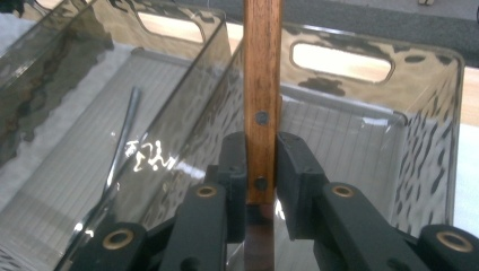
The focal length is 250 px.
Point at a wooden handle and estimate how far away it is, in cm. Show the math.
Position in the image: (263, 18)
Edge pixels: (244, 102), (279, 102)
Size in the image = 279 − 244 = 35 px
True size ≈ 1.2 cm
Distance = focal length × true size / size in the image = 250 × 1.2 / 35 = 8.6 cm
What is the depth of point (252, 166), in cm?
8.5
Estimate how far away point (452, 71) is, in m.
0.174
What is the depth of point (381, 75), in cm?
20.8
